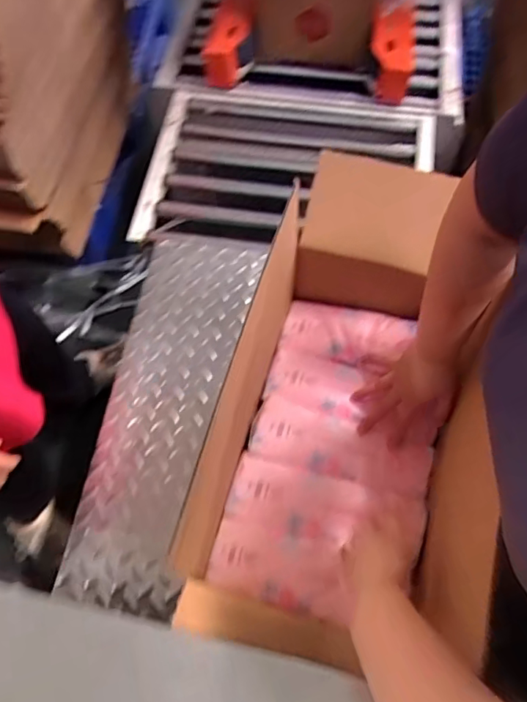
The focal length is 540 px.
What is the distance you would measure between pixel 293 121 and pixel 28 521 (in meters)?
1.158

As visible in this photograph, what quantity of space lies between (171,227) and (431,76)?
0.765 meters

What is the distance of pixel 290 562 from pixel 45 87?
1160 millimetres

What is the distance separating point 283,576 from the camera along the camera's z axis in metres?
0.680

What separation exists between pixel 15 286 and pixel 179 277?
933 millimetres

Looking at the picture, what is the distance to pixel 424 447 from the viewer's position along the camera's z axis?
76.6cm

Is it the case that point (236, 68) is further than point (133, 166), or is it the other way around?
point (133, 166)

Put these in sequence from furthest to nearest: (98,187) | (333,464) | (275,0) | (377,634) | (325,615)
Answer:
(98,187)
(275,0)
(333,464)
(325,615)
(377,634)

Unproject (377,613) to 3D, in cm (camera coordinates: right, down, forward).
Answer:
(9.9, 22.6, 46.4)

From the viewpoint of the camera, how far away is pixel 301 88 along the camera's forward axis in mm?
1395

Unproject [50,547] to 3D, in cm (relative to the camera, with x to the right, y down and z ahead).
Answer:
(-50.5, 46.8, 129.4)

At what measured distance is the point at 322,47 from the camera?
1.387m

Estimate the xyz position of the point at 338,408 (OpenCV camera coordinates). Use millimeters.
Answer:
(111, 84, 790)

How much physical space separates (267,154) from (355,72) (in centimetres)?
35.6

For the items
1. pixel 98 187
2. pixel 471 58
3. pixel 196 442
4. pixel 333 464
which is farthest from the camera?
pixel 471 58

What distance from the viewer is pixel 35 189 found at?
47.49 inches

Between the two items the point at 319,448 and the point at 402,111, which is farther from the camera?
the point at 402,111

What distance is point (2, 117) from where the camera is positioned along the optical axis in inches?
40.26

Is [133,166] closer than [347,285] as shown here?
No

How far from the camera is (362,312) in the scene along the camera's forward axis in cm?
83.8

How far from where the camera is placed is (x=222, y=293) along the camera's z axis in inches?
41.90

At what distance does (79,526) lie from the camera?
0.872m

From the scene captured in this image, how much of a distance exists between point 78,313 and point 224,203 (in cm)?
71.5
